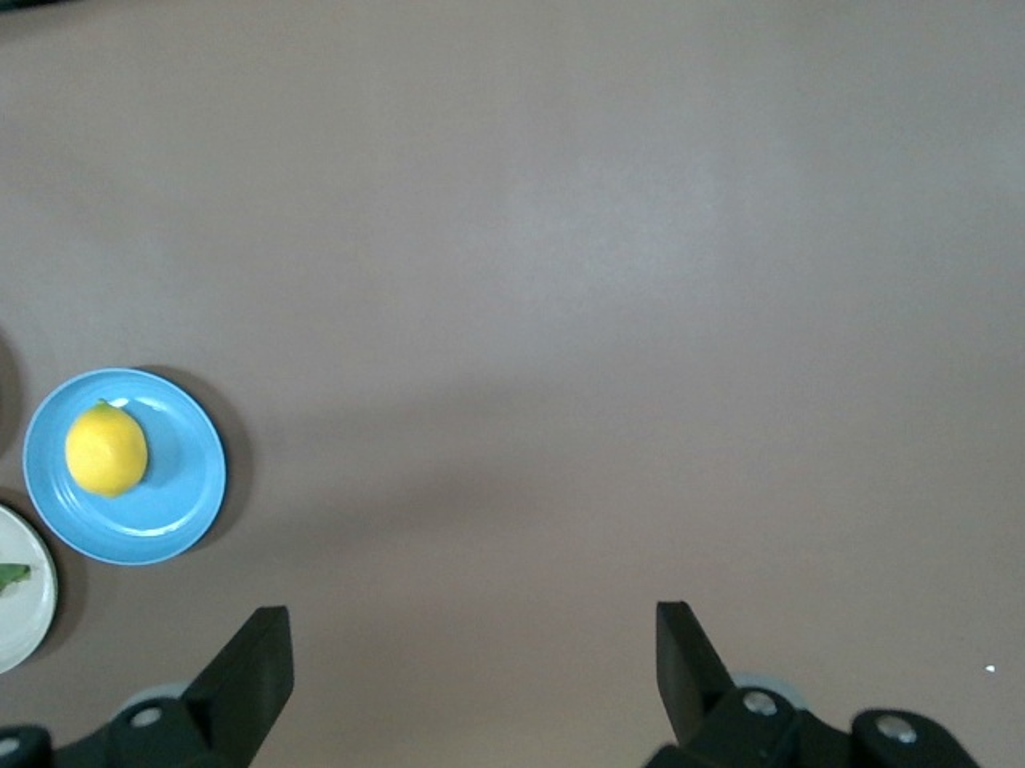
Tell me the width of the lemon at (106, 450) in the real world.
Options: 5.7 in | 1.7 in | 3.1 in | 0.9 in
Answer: 3.1 in
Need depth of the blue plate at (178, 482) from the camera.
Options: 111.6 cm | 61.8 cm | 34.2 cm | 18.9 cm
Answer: 61.8 cm
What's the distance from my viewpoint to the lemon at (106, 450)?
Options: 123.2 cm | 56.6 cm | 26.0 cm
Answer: 56.6 cm
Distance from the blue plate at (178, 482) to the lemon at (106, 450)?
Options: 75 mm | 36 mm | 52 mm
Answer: 75 mm
